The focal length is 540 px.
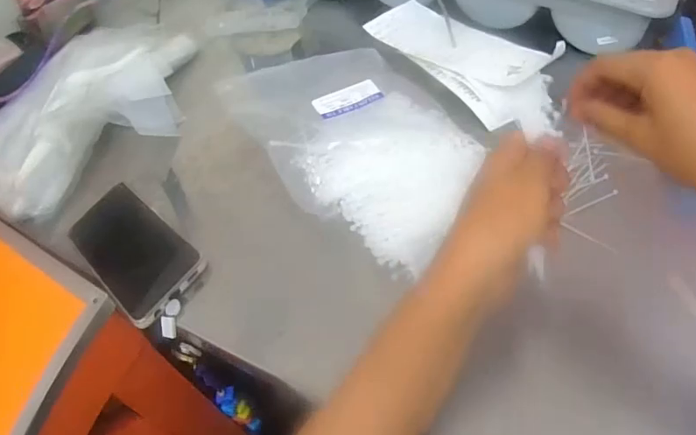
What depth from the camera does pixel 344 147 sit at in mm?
470

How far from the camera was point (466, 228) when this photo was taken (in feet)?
0.884

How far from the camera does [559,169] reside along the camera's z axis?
1.010ft

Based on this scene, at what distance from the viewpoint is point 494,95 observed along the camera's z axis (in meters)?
0.479

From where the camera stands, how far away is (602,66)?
10.46 inches

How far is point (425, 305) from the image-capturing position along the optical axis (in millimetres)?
260

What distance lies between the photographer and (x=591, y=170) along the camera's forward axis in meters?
0.422

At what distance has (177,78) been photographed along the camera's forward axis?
2.082ft
